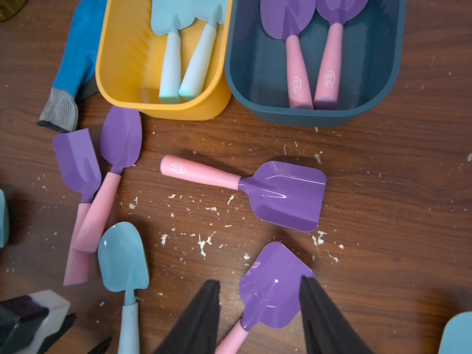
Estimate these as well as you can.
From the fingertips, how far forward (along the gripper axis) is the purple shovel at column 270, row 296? approx. 90 mm
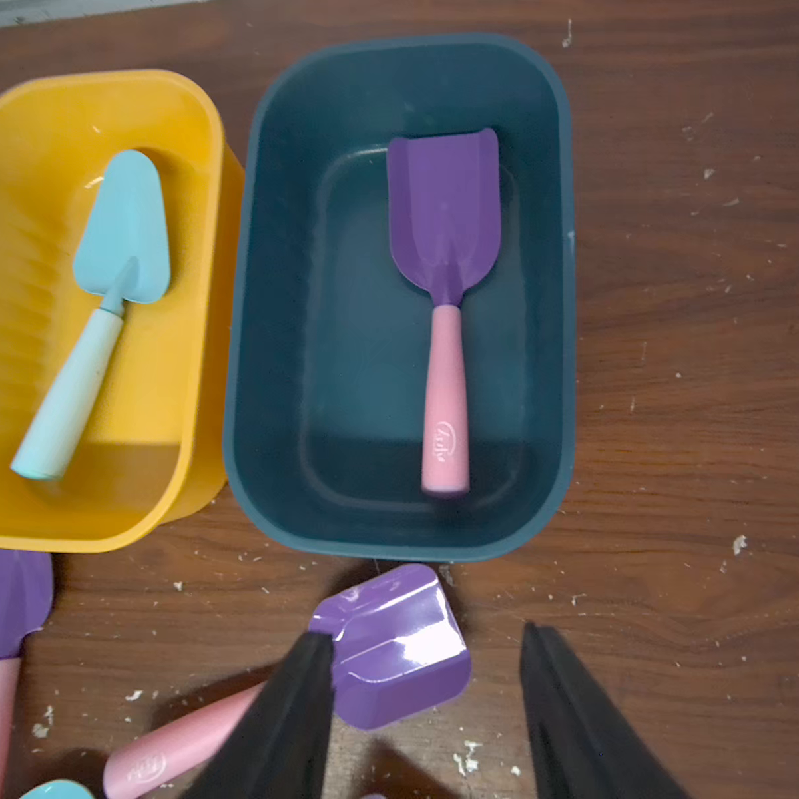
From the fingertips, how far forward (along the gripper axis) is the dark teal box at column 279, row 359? approx. 184 mm
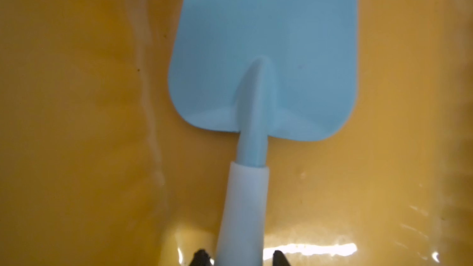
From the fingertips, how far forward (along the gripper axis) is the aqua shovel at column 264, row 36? approx. 33 mm
